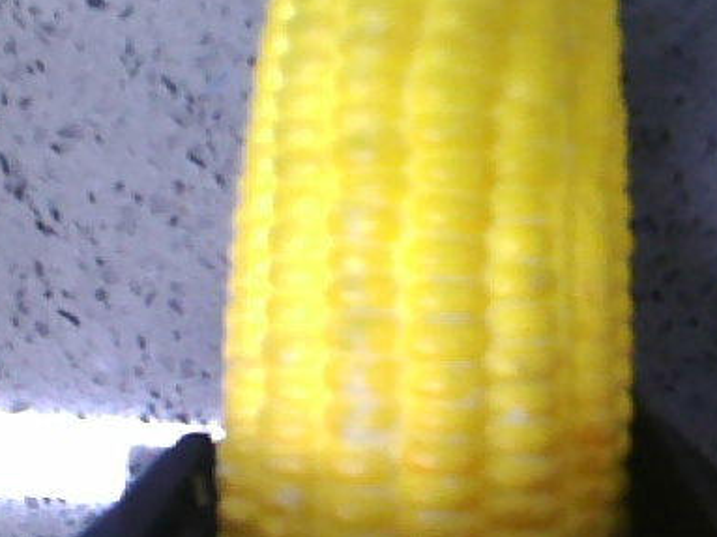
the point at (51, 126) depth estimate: 14.0 cm
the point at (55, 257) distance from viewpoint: 14.1 cm
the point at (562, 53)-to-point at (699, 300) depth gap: 3.8 cm
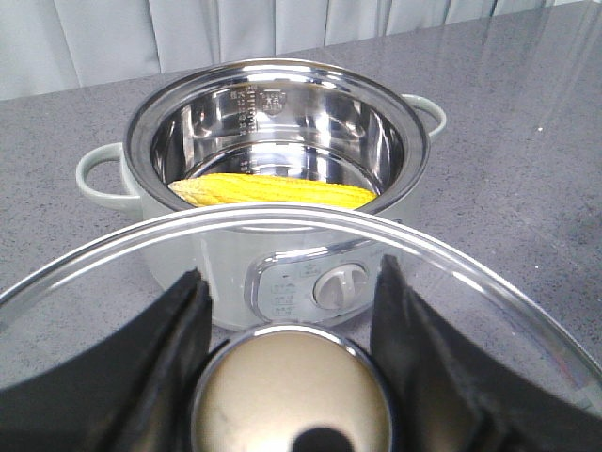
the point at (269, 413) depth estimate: 8.9 cm
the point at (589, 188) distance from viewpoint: 53.4 cm
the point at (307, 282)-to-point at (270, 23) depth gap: 44.8 cm
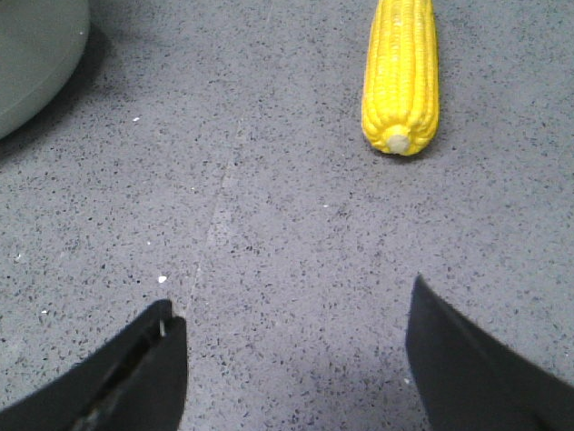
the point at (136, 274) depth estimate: 27.9 cm
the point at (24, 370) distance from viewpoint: 25.4 cm
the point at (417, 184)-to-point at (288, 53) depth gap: 6.8 cm
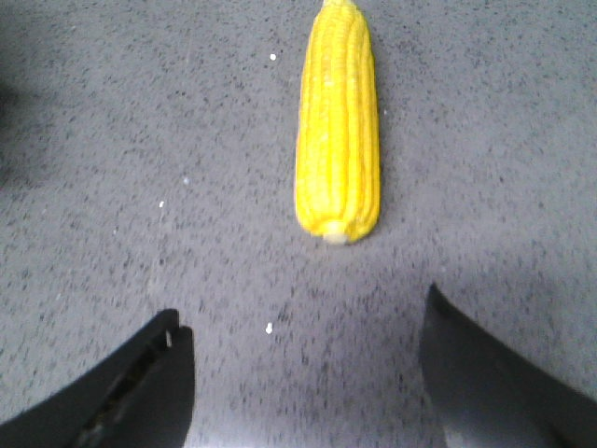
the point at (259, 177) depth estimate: 30.4 cm
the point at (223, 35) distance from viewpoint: 35.1 cm
